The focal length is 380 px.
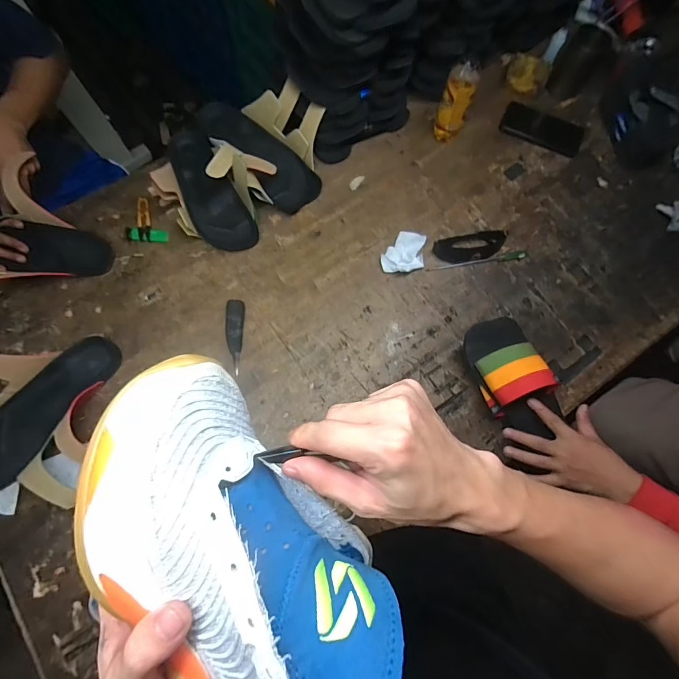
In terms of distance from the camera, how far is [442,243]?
0.73 m

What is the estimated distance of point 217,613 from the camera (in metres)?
0.19

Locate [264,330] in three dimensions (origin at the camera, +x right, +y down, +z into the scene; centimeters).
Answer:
(-13.6, -1.7, 68.4)

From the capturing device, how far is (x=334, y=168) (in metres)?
0.78

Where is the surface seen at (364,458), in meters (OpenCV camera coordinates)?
(0.014, 0.066, 0.210)

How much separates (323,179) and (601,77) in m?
0.67

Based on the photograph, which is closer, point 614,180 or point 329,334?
point 329,334

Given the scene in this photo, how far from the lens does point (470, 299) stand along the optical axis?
71.2 cm

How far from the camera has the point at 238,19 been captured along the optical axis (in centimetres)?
95.4

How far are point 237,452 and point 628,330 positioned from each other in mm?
759

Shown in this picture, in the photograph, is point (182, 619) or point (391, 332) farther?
point (391, 332)

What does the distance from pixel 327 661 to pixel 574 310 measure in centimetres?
71.8

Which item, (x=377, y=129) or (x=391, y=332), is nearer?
(x=391, y=332)

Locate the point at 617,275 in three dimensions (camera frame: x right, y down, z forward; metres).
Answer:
(0.541, -0.125, 0.733)

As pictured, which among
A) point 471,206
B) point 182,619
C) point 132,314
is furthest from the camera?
point 471,206

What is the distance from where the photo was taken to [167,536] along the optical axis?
196 millimetres

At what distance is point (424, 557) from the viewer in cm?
38.8

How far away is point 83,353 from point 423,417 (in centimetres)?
65.5

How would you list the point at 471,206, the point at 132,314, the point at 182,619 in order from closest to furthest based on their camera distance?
the point at 182,619 < the point at 132,314 < the point at 471,206

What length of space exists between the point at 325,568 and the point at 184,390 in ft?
0.44

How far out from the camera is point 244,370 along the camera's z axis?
0.66 meters

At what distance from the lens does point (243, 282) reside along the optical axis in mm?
707

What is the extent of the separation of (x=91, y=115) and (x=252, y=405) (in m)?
1.31
